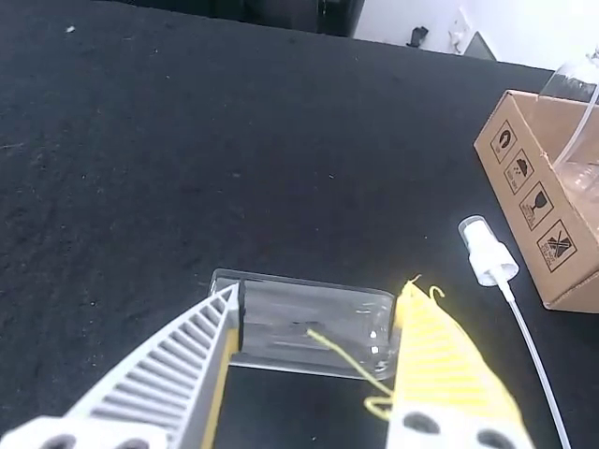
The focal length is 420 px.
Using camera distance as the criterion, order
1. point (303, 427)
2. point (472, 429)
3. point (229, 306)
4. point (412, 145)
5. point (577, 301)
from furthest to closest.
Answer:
1. point (412, 145)
2. point (577, 301)
3. point (303, 427)
4. point (229, 306)
5. point (472, 429)

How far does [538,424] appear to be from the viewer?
0.699ft

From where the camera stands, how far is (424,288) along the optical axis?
9.91 inches

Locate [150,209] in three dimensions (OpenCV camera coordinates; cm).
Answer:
(-8.1, -0.6, 25.3)

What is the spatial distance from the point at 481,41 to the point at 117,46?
106.4cm

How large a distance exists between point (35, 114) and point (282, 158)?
0.17 metres

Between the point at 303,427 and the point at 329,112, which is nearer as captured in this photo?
the point at 303,427

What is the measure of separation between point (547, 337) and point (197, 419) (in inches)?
9.19

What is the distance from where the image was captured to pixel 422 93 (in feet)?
1.28

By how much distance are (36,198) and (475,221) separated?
0.27 m

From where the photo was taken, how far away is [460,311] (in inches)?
9.69

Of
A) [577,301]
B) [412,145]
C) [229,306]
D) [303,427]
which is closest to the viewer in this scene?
[229,306]

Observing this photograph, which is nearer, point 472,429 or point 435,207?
point 472,429

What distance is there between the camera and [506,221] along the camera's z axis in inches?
11.85

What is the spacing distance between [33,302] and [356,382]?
0.16 m

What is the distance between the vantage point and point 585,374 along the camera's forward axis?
0.23 meters

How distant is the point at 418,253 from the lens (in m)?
0.27

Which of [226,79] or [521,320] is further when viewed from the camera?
[226,79]

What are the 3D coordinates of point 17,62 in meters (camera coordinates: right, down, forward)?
(-0.200, -0.117, 0.316)

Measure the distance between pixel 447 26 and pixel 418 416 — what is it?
1.41 m

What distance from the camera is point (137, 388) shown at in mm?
85

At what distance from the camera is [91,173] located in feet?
0.86

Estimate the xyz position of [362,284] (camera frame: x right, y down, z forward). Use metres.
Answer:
(0.044, 0.038, 0.246)
